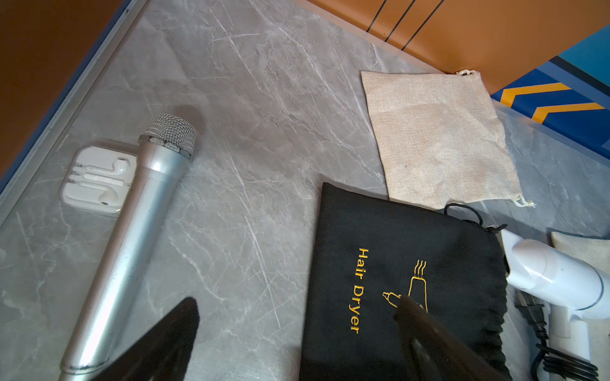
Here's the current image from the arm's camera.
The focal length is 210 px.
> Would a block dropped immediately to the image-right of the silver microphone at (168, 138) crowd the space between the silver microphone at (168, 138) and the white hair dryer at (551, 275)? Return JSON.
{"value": "yes"}
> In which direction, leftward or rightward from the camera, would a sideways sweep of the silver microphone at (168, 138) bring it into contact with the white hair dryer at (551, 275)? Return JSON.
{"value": "rightward"}
